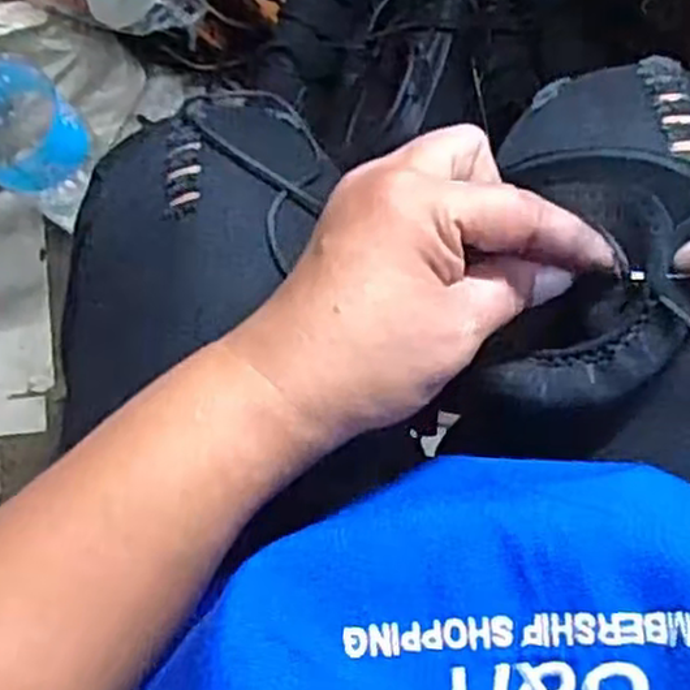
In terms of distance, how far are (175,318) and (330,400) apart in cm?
8.7

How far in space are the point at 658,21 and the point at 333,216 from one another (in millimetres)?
340

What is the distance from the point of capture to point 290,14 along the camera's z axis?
28.47 inches

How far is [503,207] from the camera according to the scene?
0.279 meters

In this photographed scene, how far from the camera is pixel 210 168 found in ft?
1.153

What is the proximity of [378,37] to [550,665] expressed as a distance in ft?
1.863

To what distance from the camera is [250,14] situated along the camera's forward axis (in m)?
0.759

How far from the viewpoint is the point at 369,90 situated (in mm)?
696

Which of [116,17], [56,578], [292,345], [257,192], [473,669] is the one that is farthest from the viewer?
[116,17]

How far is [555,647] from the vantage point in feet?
0.621

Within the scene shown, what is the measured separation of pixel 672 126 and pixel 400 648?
0.224 m

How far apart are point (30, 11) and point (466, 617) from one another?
0.641 m

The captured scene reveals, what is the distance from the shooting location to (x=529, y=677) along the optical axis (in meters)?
0.190

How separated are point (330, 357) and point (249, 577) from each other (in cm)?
8.5

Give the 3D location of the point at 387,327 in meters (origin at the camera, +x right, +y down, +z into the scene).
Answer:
(0.012, -0.005, 0.267)

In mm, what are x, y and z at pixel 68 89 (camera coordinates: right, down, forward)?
(-216, -200, 738)

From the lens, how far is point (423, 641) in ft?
0.645

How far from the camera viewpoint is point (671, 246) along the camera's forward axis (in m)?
0.299

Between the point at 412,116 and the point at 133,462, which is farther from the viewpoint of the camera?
the point at 412,116

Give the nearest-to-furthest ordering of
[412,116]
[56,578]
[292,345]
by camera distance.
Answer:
[56,578], [292,345], [412,116]

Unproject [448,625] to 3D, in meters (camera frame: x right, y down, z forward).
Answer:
(0.023, 0.061, 0.196)

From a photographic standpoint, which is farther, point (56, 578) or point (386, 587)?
point (56, 578)
